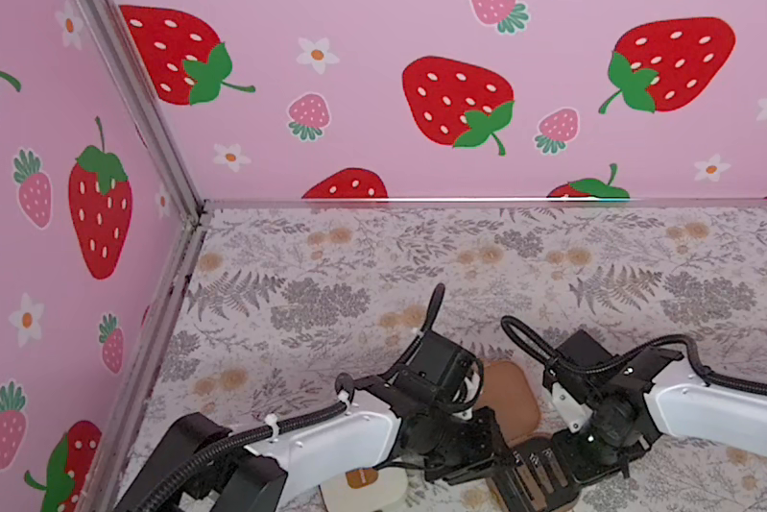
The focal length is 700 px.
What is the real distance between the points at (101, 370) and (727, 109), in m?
1.026
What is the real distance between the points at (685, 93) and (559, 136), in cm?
21.1
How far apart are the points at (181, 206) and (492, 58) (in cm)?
60.9
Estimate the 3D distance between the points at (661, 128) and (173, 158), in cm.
80.8
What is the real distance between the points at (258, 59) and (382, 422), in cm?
66.9
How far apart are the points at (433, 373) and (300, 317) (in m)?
0.416
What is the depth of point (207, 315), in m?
1.082
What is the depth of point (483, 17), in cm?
100.2
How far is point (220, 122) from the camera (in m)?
1.131
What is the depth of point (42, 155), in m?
0.850
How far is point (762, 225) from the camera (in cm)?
120.5
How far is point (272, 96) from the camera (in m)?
1.103
